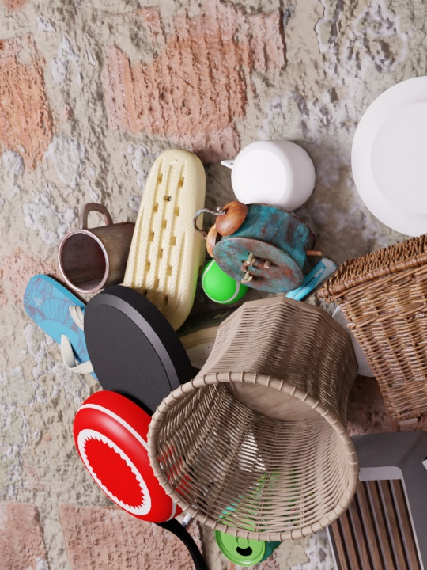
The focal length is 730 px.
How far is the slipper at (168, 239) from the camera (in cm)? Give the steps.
Opposite edges: (190, 151), (156, 307)
True size parallel to the image plane: about 21.9 cm
Size in the image = sqrt((190 - 156)^2 + (307 - 151)^2) = 160 px
Depth = focal length * true size / size in the image = 730 * 21.9 / 160 = 99.9 cm
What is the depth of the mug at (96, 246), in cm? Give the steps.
Opposite edges: (132, 222), (87, 299)
True size parallel to the image plane: about 12.7 cm
Size in the image = sqrt((132 - 87)^2 + (299 - 222)^2) = 89 px
Depth = focal length * true size / size in the image = 730 * 12.7 / 89 = 104.2 cm
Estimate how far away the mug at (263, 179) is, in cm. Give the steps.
Opposite edges: (221, 164), (313, 164)
True size parallel to the image plane: about 11.7 cm
Size in the image = 313 - 221 = 92 px
Depth = focal length * true size / size in the image = 730 * 11.7 / 92 = 92.8 cm
